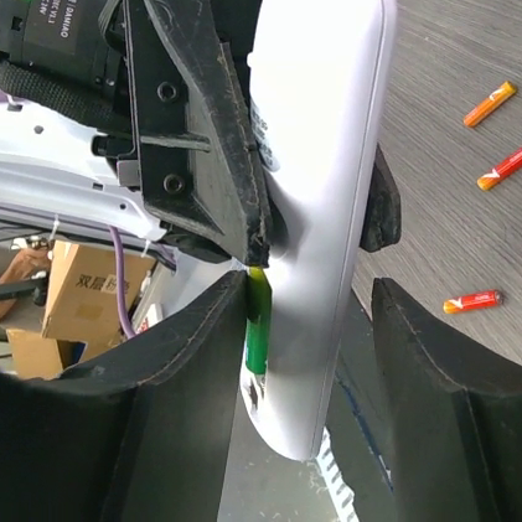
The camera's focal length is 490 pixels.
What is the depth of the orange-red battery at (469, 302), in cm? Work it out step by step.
Physical size ≈ 4.1 cm
Endpoints: (444, 308), (501, 296)
Size in pixels = √((501 − 444)² + (308 − 296)²) = 58 px
Distance = focal length × physical size / size in pixels = 490 × 4.1 / 58 = 34.6 cm
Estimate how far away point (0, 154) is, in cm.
31.9
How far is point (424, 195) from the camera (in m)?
0.395
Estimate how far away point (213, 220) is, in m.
0.130
